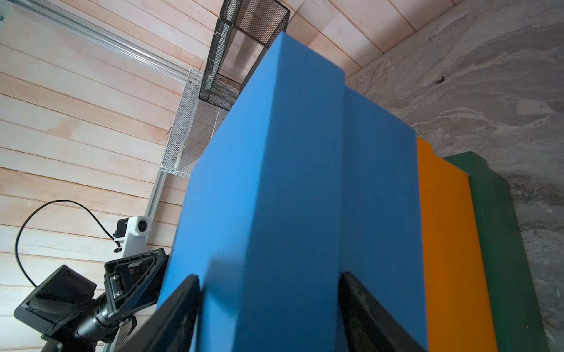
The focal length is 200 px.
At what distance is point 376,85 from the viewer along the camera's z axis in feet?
1.629

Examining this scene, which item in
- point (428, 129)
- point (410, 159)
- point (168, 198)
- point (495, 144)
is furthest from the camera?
point (168, 198)

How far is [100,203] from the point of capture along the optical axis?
0.585 m

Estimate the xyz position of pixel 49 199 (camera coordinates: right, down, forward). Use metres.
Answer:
(-0.598, 0.068, 0.534)

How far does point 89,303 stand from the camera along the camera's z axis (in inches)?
11.89

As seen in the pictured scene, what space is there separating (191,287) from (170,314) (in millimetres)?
15

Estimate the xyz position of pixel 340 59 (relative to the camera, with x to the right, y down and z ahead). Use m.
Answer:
(0.200, -0.307, 0.571)

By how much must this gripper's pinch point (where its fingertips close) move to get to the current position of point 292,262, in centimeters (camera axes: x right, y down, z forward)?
(0.8, -1.6, -1.4)

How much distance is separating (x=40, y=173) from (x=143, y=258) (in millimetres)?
514

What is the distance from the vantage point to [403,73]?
1.432 feet

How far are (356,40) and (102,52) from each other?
0.753 metres

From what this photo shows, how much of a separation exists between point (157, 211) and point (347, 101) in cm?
72.2

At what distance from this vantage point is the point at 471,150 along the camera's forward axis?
298 mm

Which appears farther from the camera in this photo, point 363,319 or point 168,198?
point 168,198

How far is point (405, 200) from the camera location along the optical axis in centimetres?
12.0

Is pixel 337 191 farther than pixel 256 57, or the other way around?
pixel 256 57

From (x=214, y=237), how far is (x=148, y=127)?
0.693m

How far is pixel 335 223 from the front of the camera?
92 mm

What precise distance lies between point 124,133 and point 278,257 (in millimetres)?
736

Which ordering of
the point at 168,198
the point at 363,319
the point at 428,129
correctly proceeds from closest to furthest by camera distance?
the point at 363,319
the point at 428,129
the point at 168,198

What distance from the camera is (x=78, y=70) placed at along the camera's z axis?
0.582m

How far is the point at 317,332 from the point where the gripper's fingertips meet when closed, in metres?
0.026

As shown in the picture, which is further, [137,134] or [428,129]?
[137,134]

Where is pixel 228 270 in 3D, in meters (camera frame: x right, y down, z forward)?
(-0.018, 0.038, 0.083)

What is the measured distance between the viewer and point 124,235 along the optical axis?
1.085 feet

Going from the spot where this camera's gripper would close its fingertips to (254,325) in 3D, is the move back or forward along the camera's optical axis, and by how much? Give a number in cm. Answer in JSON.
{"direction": "back", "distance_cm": 2.5}

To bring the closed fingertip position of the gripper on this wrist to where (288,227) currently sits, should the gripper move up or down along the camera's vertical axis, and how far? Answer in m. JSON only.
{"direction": "up", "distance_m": 0.030}
